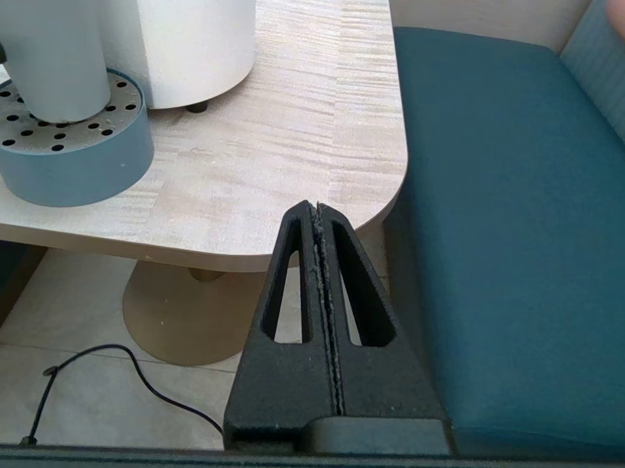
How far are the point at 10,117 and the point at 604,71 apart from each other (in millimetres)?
1303

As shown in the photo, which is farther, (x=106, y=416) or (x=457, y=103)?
(x=457, y=103)

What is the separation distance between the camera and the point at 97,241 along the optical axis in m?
0.286

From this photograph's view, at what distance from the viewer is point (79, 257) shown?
111.4 centimetres

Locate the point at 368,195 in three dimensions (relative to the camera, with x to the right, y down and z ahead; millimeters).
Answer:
(44, -30, 343)

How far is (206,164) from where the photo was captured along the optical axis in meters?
0.346

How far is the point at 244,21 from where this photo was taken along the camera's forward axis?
37.1cm

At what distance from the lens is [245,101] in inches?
16.27

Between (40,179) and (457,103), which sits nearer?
(40,179)

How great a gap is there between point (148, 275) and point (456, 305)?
2.524ft

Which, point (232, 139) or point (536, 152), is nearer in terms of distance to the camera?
point (232, 139)

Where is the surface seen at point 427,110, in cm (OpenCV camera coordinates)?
(26.4, -28.7, 100.2)

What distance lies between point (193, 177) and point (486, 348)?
19.17 inches

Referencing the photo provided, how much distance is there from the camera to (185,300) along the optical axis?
1.040 meters

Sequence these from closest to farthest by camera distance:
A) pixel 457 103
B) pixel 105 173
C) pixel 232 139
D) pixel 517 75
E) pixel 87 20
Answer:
pixel 87 20 → pixel 105 173 → pixel 232 139 → pixel 457 103 → pixel 517 75

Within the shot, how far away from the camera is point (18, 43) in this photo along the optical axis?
0.781ft

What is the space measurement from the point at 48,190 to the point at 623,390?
0.725 meters

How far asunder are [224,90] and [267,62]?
0.103 m

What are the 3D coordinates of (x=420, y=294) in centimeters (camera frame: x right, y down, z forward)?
(17.9, 10.2, 72.0)

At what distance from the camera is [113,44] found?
0.323 metres

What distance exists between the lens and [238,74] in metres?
0.401

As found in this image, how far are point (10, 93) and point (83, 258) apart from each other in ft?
3.039

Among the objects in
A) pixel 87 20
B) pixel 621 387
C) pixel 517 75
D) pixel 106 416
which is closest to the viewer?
pixel 87 20
